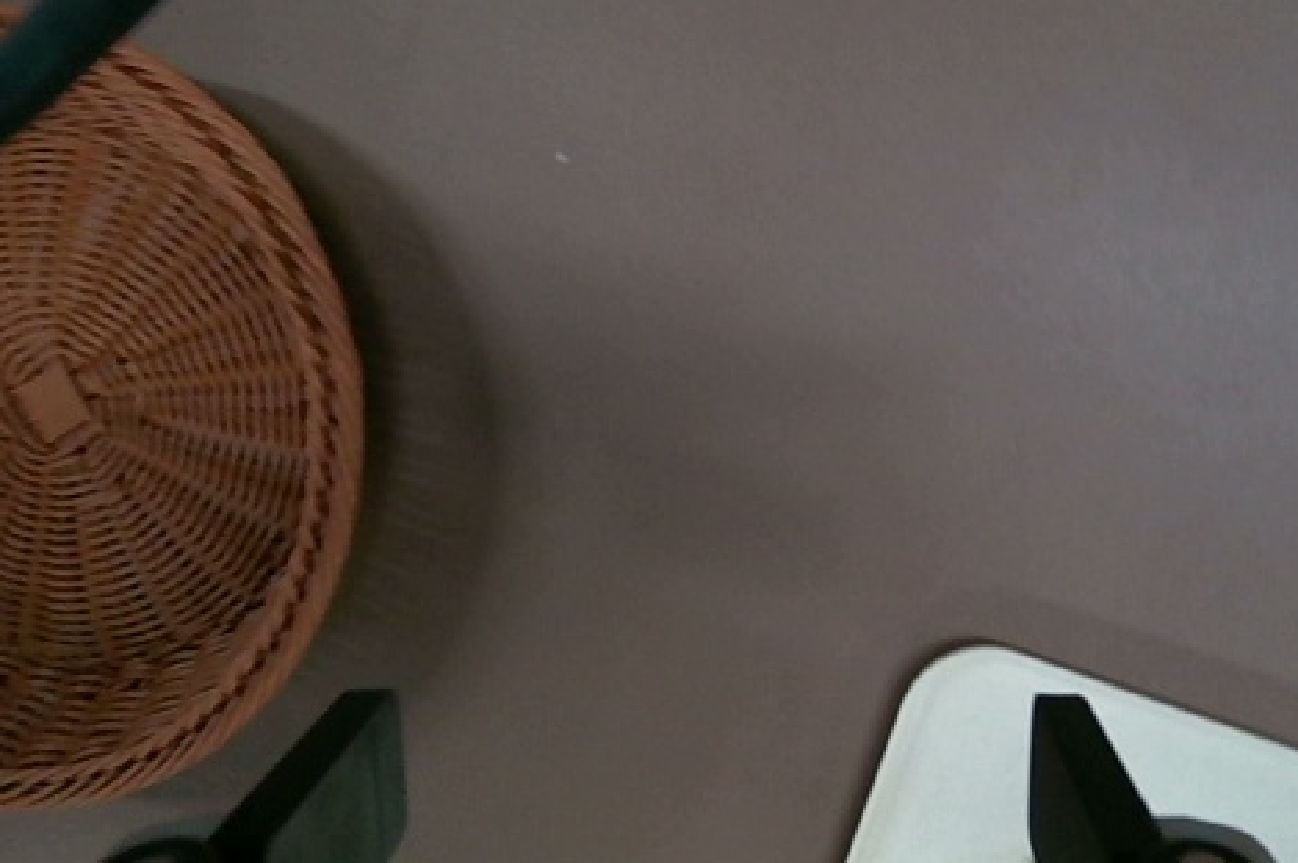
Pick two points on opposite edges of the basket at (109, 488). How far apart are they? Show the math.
Actual size ≈ 26.3 cm
Edge pixels: (138, 51), (138, 786)
Size in pixels = 786 − 51 = 735 px
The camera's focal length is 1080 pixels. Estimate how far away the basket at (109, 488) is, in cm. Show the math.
Depth = focal length × actual size / size in pixels = 1080 × 26.3 / 735 = 38.6 cm
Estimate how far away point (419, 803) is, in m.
0.437
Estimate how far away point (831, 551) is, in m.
0.410
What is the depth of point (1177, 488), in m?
0.394
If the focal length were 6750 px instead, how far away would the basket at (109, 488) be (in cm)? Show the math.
Depth = focal length × actual size / size in pixels = 6750 × 26.3 / 735 = 241.5 cm
